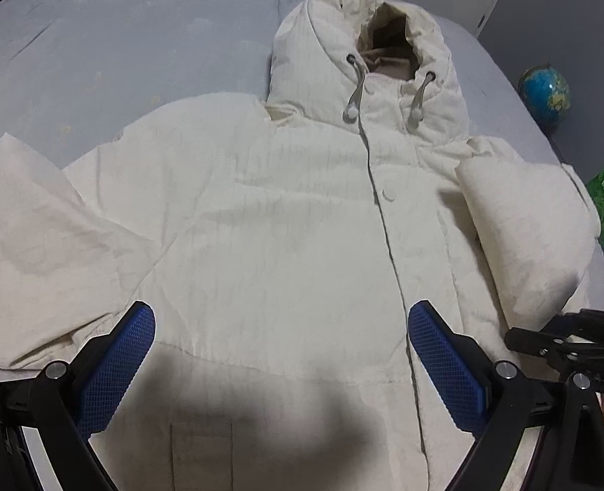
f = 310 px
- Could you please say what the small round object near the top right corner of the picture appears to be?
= It appears to be a small globe.
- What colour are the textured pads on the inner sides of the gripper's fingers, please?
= The textured pads are blue.
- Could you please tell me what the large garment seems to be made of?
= It seems to be made of woven fabric.
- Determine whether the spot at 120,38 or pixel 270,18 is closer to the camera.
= spot at 120,38
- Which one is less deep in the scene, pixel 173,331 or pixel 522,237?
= pixel 173,331
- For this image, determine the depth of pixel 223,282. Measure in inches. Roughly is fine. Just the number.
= 8
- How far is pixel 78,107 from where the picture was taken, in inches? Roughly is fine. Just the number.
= 11
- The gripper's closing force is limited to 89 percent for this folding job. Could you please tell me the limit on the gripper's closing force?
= 89 percent
